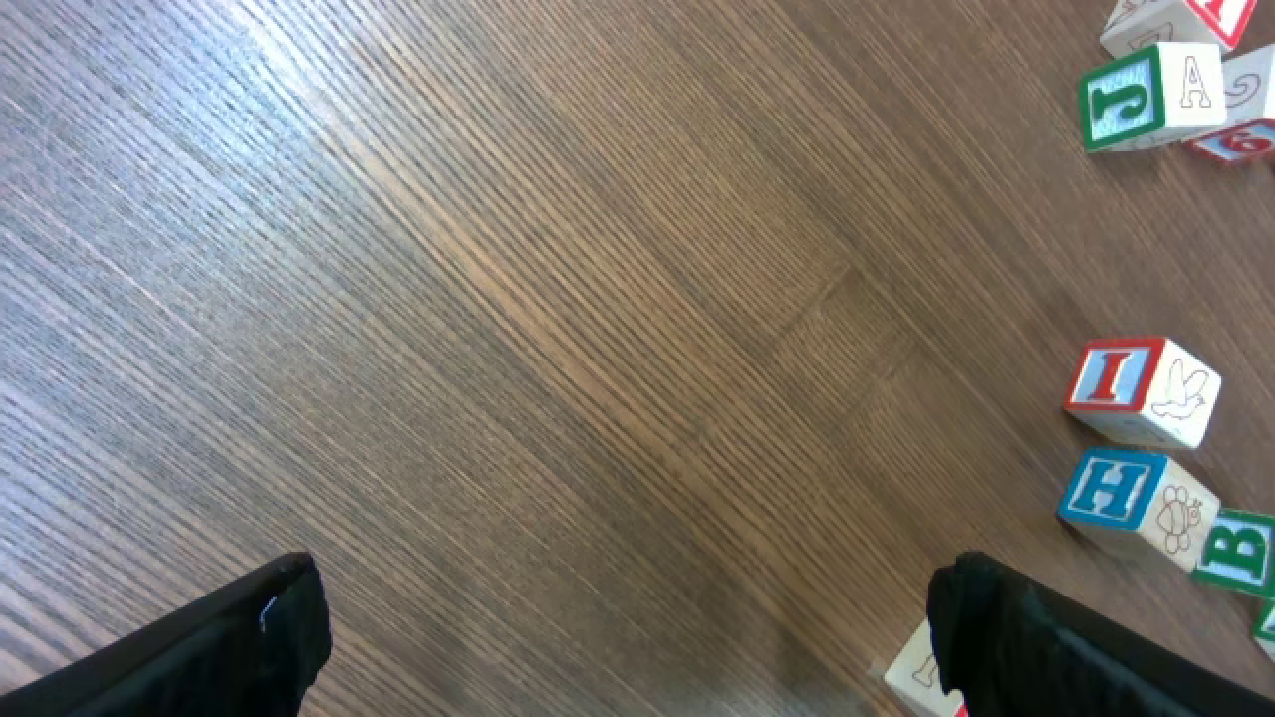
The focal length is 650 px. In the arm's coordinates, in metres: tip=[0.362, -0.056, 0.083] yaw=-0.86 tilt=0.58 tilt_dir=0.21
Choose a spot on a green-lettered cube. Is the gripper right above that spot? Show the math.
Green-lettered cube: pixel (1238, 558)
Where the gripper would land: (535, 492)
Error right in the image: about 0.267 m
Error up in the image: about -0.032 m
Image right, in the arm's axes = (cos(yaw), sin(yaw)) = (cos(-0.86), sin(-0.86)) = (0.652, -0.758)
Image up, in the arm's axes = (-sin(yaw), cos(yaw)) = (0.758, 0.652)
Move = error right * image right + error up * image up = 0.267 * (0.652, -0.758) + (-0.032) * (0.758, 0.652) = (0.150, -0.223) m
New position = tip + move = (0.362, -0.056) + (0.150, -0.223) = (0.512, -0.279) m
Distance to move = sqrt(0.150^2 + (-0.223)^2) = 0.269 m
Lined up (within 0.02 m)? 0.269 >= 0.02, so no
